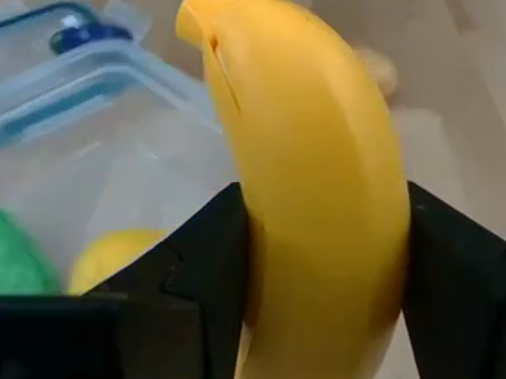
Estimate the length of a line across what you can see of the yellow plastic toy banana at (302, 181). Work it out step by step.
Real size ≈ 2.7 cm
Opposite edges: (244, 192), (401, 163)
Apparent size = √((401 − 244)² + (192 − 163)²) = 160 px
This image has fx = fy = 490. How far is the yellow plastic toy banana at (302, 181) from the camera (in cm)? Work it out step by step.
Distance = focal length × real size / apparent size = 490 × 2.7 / 160 = 8.3 cm
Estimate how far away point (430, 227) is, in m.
0.081
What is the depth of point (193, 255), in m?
0.071
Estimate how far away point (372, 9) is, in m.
0.491
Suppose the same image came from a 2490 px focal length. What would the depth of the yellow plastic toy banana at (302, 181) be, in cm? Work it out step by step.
Distance = focal length × real size / apparent size = 2490 × 2.7 / 160 = 42.0 cm
